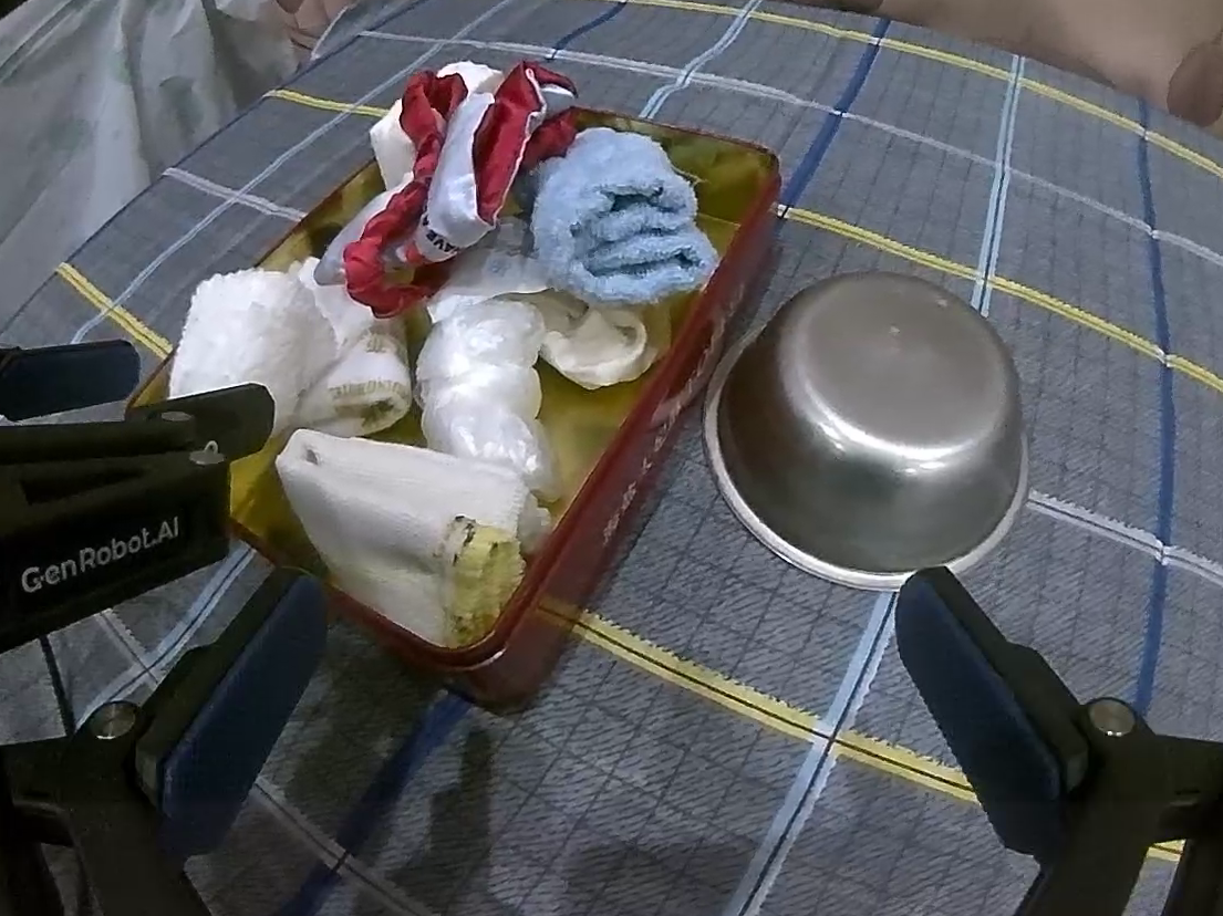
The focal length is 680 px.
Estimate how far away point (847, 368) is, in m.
0.21
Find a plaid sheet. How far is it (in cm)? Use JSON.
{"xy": [729, 841], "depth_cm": 15.5}
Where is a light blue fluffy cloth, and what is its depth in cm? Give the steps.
Position in the image: (613, 216)
Edge pixels: (534, 247), (693, 191)
Size in the image = sqrt((693 - 534)**2 + (247 - 191)**2) = 169 px
True size ~ 5.5 cm
Distance from the camera = focal length * true size / size in the image = 680 * 5.5 / 169 = 22.1 cm
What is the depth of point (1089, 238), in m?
0.30
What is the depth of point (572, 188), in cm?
21.9
